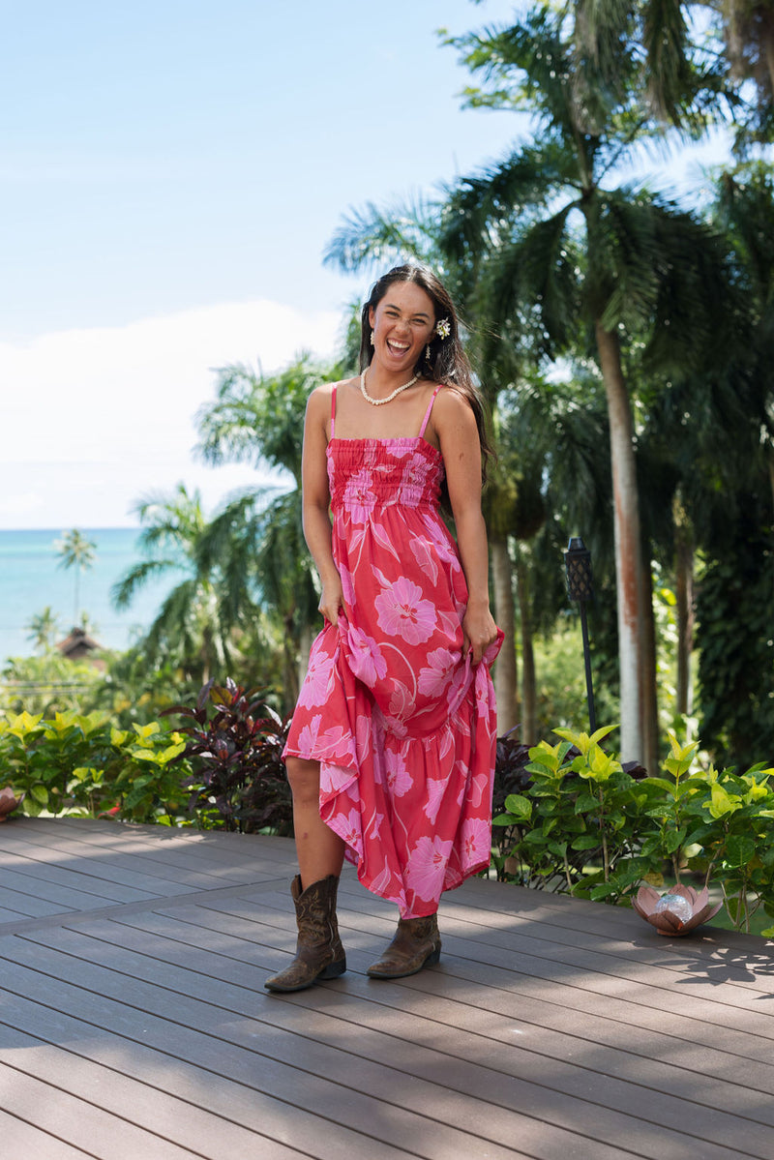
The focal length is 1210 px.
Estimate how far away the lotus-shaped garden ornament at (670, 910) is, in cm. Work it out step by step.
Edge pixels: (632, 904), (722, 904)
Real size ≈ 22.1 cm
Size in the image = 722 - 632 = 90 px
Depth = focal length · real size / size in the image = 1210 · 22.1 / 90 = 297.1 cm
